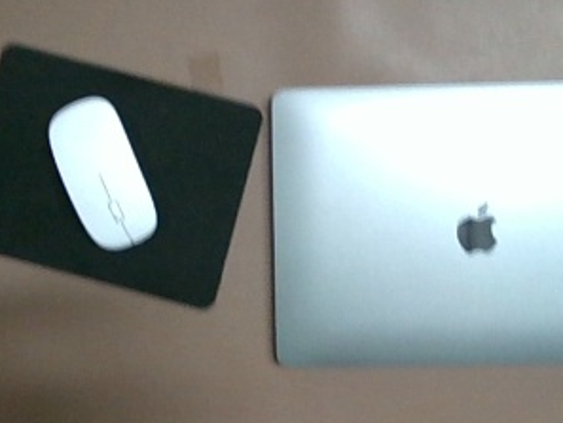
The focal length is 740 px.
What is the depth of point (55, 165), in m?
0.565
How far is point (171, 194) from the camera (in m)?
0.565
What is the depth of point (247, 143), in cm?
55.7
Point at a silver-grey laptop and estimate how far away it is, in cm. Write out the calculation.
Location: (459, 222)
Edge pixels: (477, 84), (483, 362)
Size in pixels = sqrt((483 - 477)^2 + (362 - 84)^2) = 278 px
Physical size: about 21.1 cm
Depth = focal length * physical size / size in pixels = 740 * 21.1 / 278 = 56.2 cm
